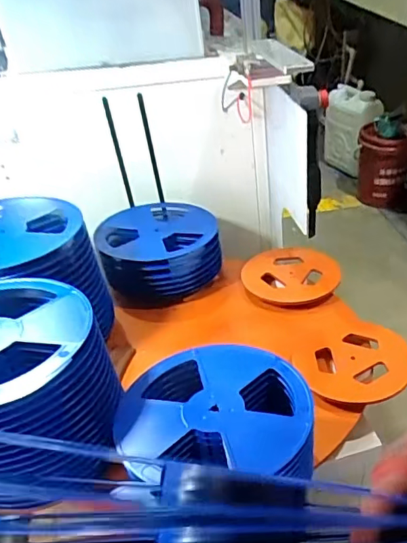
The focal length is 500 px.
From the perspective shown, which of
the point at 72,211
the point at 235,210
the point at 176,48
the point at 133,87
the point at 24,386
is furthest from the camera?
the point at 235,210

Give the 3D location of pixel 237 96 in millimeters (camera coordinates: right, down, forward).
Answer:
(107, -441, 1469)

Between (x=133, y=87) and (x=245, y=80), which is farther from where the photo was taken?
(x=133, y=87)

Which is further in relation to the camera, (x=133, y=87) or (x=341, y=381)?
(x=133, y=87)

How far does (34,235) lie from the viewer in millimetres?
1197

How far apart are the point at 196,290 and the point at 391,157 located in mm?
1811

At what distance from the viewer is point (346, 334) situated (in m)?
1.160

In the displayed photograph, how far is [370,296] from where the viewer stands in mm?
2147

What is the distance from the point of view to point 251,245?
195.5 centimetres

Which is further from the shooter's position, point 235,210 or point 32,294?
point 235,210

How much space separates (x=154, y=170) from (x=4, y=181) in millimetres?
413

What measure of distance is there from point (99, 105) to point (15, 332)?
0.796 meters

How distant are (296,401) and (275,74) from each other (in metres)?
0.824

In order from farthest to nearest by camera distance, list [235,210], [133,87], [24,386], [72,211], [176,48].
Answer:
[235,210] → [176,48] → [133,87] → [72,211] → [24,386]

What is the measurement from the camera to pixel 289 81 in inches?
52.85

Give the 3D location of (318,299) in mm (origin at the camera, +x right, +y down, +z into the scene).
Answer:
(309, 78, 1314)

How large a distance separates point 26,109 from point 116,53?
0.386 meters

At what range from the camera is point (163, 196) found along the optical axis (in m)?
1.780

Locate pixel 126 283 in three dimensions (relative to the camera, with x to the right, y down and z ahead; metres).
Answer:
(-0.187, 0.046, 1.379)

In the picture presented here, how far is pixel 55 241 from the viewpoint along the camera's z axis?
1168 millimetres

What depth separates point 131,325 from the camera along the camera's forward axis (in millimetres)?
1330

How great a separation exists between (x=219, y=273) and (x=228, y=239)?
44.0 centimetres

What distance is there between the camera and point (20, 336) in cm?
91.2
